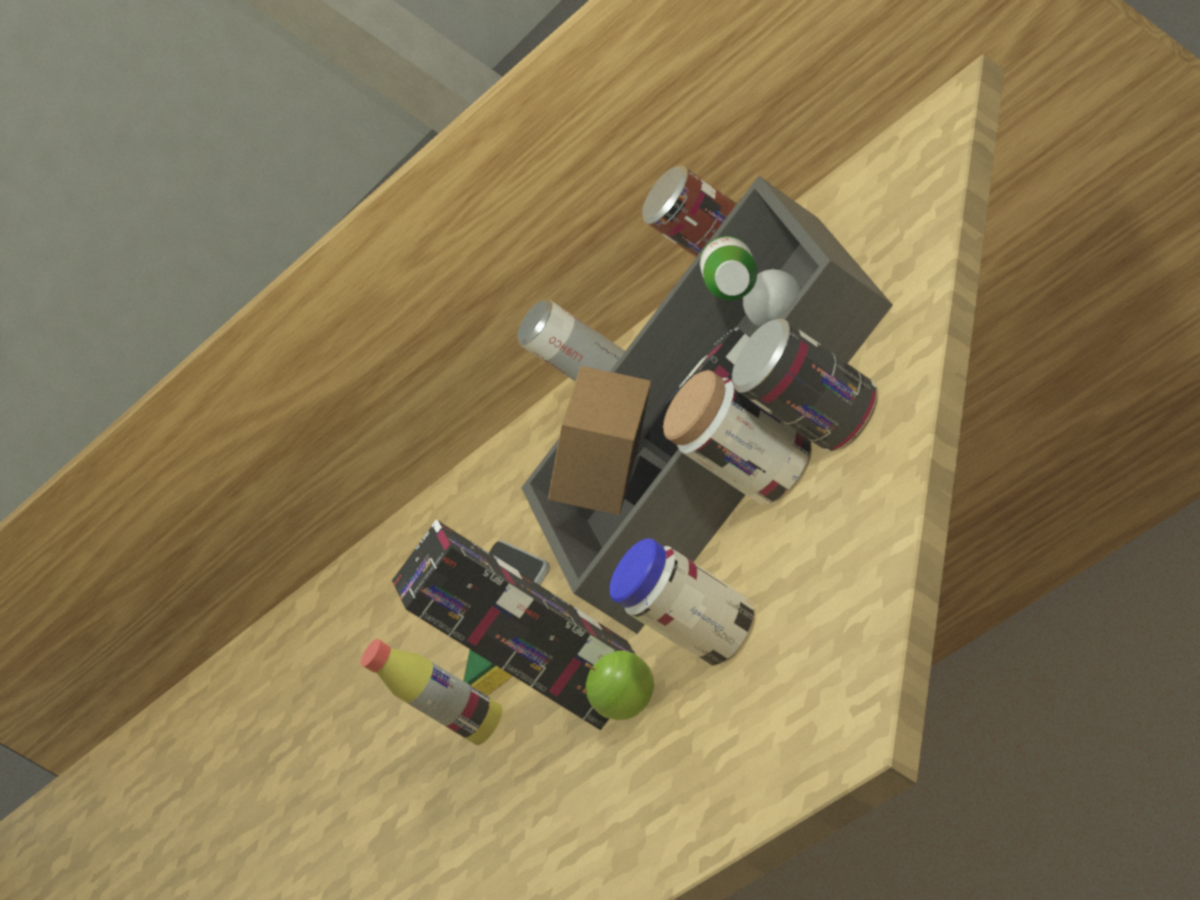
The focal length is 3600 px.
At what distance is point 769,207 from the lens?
3.419 metres

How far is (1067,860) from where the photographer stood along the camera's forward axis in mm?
3825

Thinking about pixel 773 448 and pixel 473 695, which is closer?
pixel 773 448

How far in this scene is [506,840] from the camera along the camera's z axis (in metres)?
3.267

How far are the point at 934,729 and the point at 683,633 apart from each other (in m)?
1.185

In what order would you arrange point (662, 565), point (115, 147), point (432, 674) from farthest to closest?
1. point (115, 147)
2. point (432, 674)
3. point (662, 565)

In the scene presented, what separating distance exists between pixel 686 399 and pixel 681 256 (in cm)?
70.4

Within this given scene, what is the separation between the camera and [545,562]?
351.7 cm

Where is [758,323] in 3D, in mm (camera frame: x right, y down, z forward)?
(147, -117, 3336)

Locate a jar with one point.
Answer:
[736,438]

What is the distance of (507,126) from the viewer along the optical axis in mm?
3752

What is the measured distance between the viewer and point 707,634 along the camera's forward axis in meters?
3.071

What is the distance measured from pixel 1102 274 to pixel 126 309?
388.4cm

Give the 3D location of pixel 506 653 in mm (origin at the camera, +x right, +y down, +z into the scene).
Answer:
(-83, 180, 3182)

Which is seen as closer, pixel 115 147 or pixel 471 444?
pixel 471 444

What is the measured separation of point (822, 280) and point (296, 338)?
1.009 m

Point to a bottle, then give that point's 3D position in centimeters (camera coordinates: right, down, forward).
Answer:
(434, 691), at (-15.6, 22.8, 339.1)

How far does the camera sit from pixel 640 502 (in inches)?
127.31

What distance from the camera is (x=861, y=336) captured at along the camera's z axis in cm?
321.3
